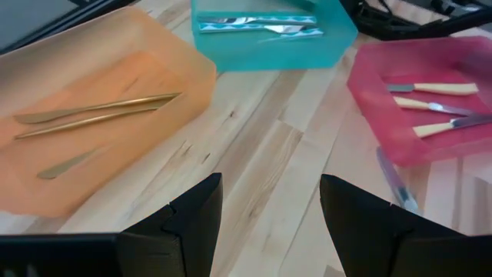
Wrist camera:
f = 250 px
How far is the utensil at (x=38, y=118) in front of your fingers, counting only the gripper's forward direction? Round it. About 21 centimetres.
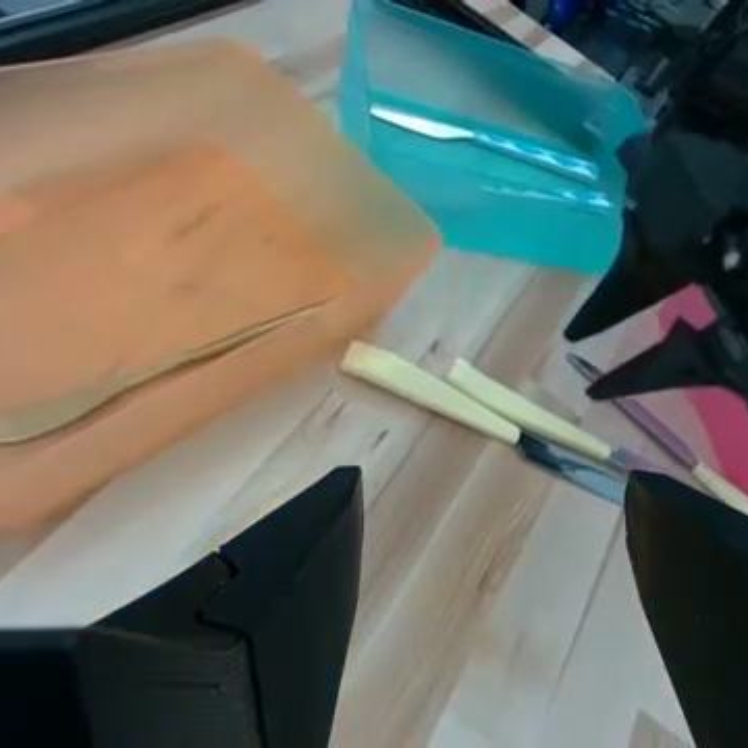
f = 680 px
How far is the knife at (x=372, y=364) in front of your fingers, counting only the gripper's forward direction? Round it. About 26 centimetres.
